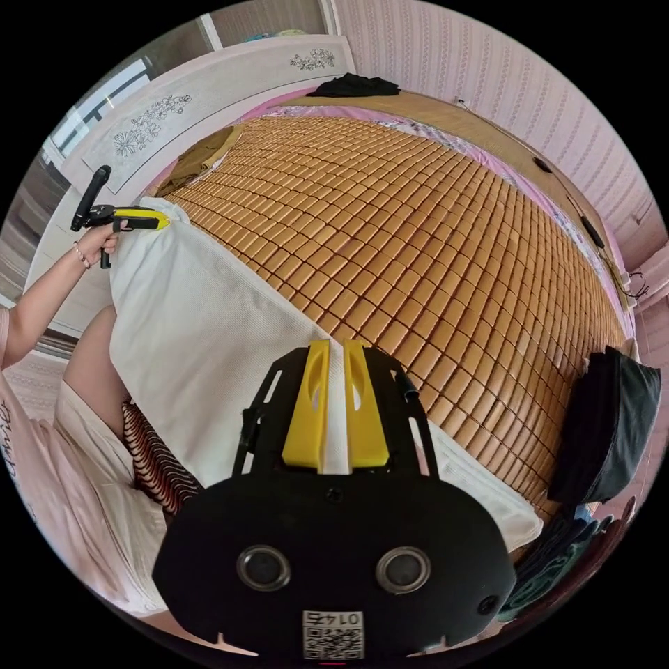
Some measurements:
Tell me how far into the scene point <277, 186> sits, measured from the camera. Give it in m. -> 0.312
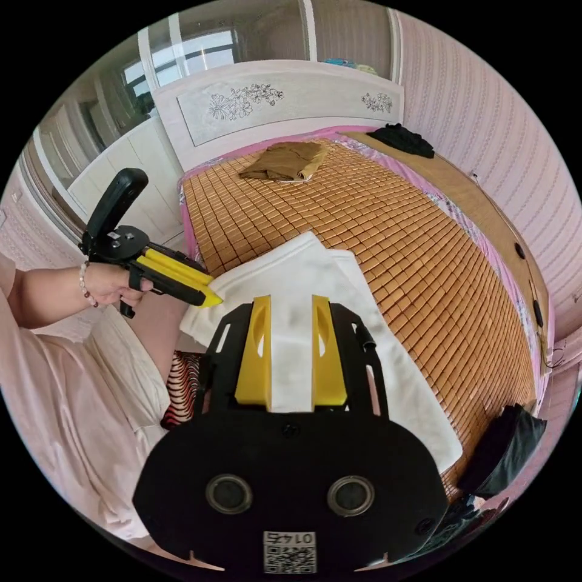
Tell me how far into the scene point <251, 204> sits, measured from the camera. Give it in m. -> 0.484
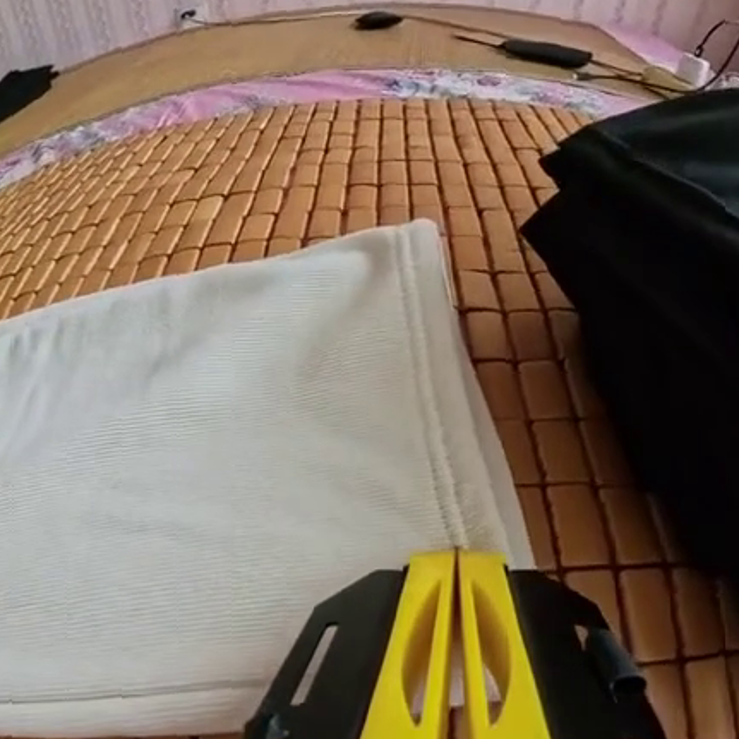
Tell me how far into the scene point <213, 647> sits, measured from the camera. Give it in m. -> 0.148
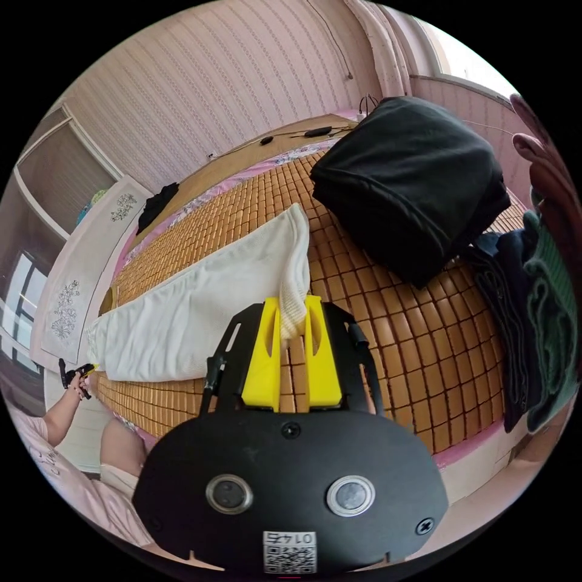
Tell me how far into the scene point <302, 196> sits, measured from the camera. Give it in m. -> 0.397
